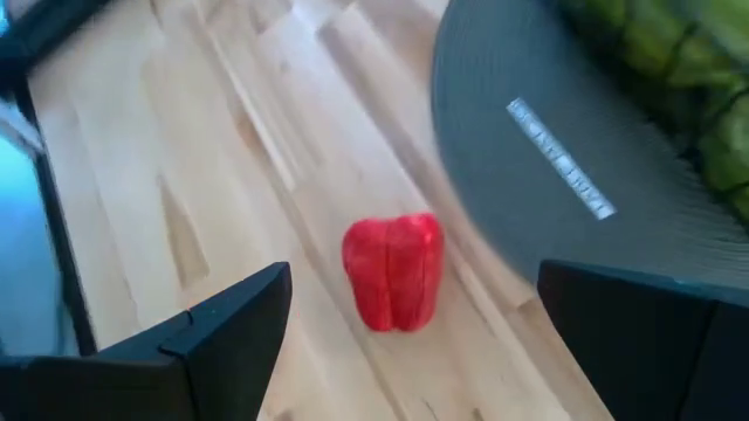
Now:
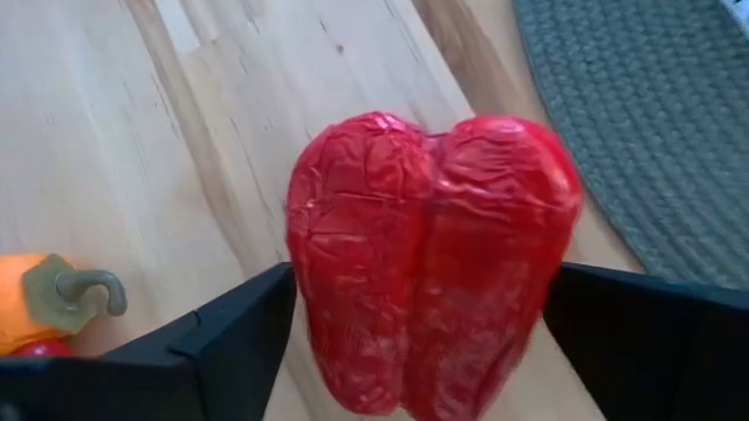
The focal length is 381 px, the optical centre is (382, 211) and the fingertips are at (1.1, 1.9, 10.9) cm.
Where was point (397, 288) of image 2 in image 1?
[381, 278]
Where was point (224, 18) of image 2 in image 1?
[307, 169]
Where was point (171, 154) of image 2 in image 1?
[288, 237]
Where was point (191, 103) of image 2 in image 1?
[296, 213]
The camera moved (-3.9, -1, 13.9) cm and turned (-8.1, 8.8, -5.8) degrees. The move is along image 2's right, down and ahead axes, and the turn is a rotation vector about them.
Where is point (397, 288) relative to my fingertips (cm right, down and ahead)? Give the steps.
In image 1: (381, 278)
Lens distortion: small
Without the rotation = (381, 278) rotated by (8.1, -8.8, 5.8) degrees = (318, 221)
Parallax in x = 318 - 397 = -79 px
Pixels from centre = 318 - 382 = -64 px
Depth = (focal length * move right - pixels from centre * move ahead) / parallax = (381 * (-3.9) - (-64) * 13.9) / (-79) = (-1485.9 - (-889.6)) / (-79) = -596.3 / (-79) = 7.5 cm
Right of the camera = (x - centre x) * depth / focal length = (397 - 382) * 7.5 / 381 = 0.3 cm
Down from the camera = (y - centre y) * depth / focal length = (288 - 211) * 7.5 / 381 = 1.5 cm
Offset = (right, down, depth) - fingertips = (0.3, 1.5, 7.5) - (1.1, 1.9, 10.9) = (-0.8, -0.4, -3.4) cm
Between the fingers? maybe
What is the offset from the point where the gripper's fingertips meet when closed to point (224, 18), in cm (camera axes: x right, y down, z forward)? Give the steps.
In image 1: (307, 169)
Lens distortion: small
Without the rotation = (307, 169) rotated by (8.1, -8.8, 5.8) degrees = (249, 99)
Parallax in y = 99 - 18 = 81 px
Pixels from centre = 99 - 211 = -112 px
Depth = (focal length * move down - pixels from centre * move ahead) / parallax = (381 * (-1) - (-112) * 13.9) / 81 = (-381 - (-1556.8)) / 81 = 1175.8 / 81 = 14.5 cm
Right of the camera = (x - centre x) * depth / focal length = (224 - 382) * 14.5 / 381 = -6.0 cm
Down from the camera = (y - centre y) * depth / focal length = (18 - 211) * 14.5 / 381 = -7.3 cm
Offset = (right, down, depth) - fingertips = (-6.0, -7.3, 14.5) - (1.1, 1.9, 10.9) = (-7.1, -9.2, 3.6) cm
Between the fingers? no
